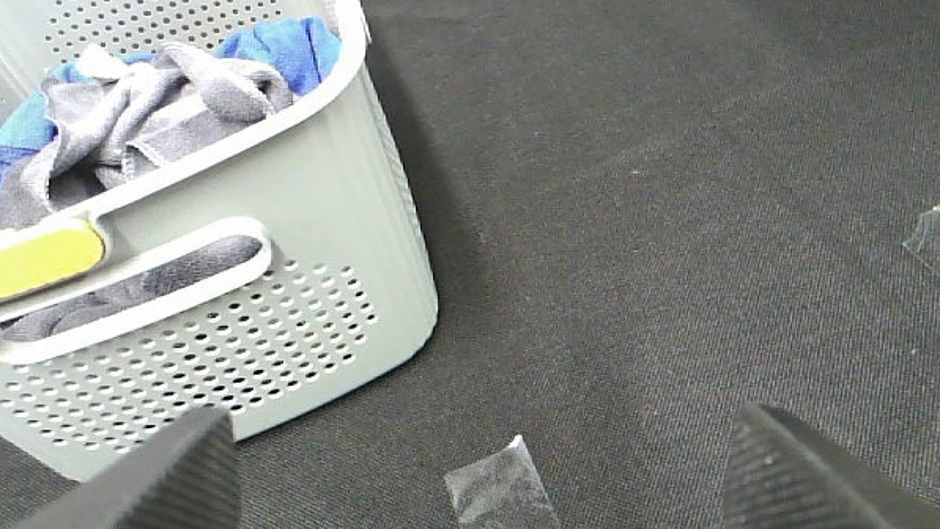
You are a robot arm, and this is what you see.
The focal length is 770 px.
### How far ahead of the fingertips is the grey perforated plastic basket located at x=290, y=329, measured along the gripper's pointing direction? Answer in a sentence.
The axial distance from the jaws to the grey perforated plastic basket located at x=290, y=329 is 9.4 in.

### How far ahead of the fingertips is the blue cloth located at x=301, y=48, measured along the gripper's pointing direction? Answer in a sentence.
The axial distance from the jaws to the blue cloth located at x=301, y=48 is 17.0 in.

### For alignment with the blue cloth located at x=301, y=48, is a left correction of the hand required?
yep

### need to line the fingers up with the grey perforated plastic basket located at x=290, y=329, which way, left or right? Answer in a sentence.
From the hand's current position, the grey perforated plastic basket located at x=290, y=329 is to the left.

